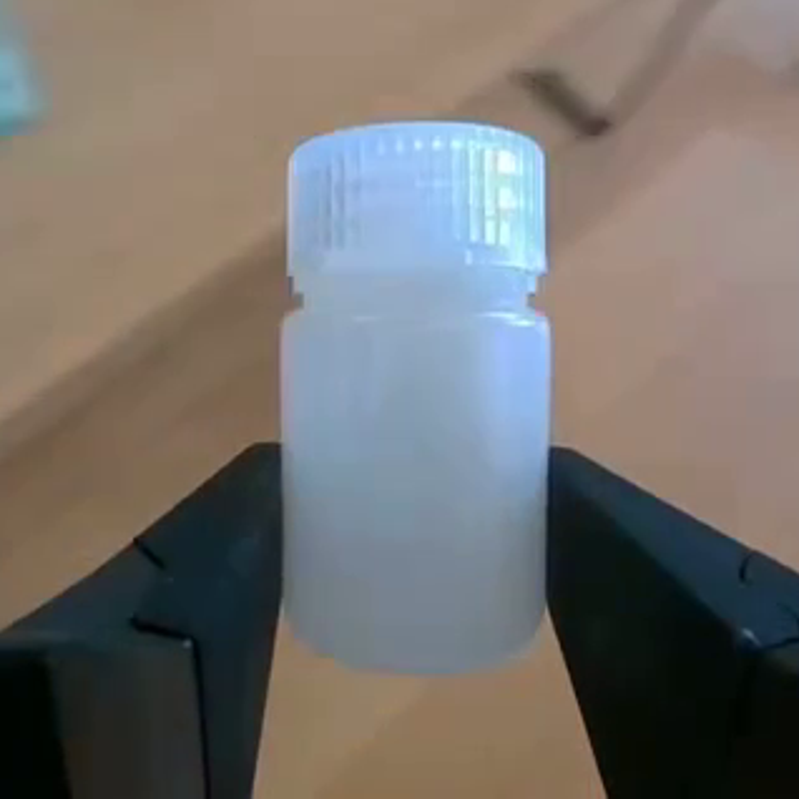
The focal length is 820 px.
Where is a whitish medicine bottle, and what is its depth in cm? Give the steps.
Position in the image: (415, 330)
Edges: (415, 124), (415, 672)
Span in the image = 672 - 124 = 548 px
Actual span: about 6.1 cm
Distance from the camera = focal length * actual span / span in the image = 820 * 6.1 / 548 = 9.1 cm
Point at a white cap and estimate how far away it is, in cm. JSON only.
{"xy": [415, 194], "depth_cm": 8.8}
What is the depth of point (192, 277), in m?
0.199
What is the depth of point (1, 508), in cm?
31.2
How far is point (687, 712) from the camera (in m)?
0.068
